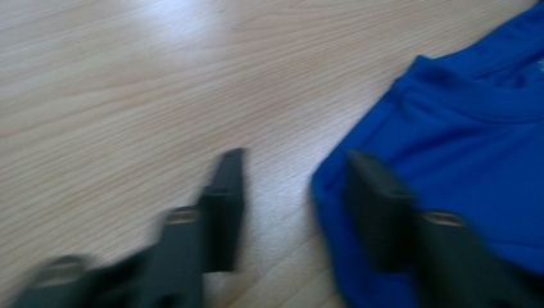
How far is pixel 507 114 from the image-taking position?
0.12 meters

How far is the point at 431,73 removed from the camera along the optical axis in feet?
0.44

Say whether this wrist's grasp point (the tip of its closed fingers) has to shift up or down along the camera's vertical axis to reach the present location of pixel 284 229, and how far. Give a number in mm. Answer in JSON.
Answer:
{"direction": "down", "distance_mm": 21}

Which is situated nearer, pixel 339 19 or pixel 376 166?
pixel 376 166

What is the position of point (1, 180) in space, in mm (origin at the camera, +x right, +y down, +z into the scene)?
(-112, 11, 114)

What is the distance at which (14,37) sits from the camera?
6.00 inches

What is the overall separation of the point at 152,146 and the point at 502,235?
0.14 meters

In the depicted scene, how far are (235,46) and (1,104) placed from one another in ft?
0.38

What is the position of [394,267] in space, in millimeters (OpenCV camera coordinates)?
(33, 31, 75)

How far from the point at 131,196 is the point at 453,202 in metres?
0.12

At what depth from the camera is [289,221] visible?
4.26 inches

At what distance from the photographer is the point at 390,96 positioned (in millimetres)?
131

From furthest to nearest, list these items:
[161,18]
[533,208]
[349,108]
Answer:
[161,18]
[349,108]
[533,208]

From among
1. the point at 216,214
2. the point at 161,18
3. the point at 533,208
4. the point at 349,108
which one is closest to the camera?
the point at 216,214

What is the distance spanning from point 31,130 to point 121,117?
0.130 feet

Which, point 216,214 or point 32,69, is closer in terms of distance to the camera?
point 216,214

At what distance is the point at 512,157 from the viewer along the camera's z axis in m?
0.10

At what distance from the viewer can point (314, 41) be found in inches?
6.12

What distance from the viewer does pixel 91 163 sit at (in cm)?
11.8

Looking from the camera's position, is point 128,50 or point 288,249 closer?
point 288,249

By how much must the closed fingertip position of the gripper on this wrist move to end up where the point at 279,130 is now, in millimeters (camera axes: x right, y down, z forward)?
(-6, -18, 14)

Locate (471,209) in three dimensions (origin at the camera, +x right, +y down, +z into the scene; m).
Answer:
(0.067, 0.019, 0.093)

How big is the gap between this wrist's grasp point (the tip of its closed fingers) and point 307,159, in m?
0.01

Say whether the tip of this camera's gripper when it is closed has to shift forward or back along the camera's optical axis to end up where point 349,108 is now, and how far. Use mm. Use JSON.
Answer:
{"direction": "forward", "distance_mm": 20}

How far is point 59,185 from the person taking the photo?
11.4cm

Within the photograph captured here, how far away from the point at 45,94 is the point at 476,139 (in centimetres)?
19.5

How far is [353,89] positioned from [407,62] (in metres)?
0.04
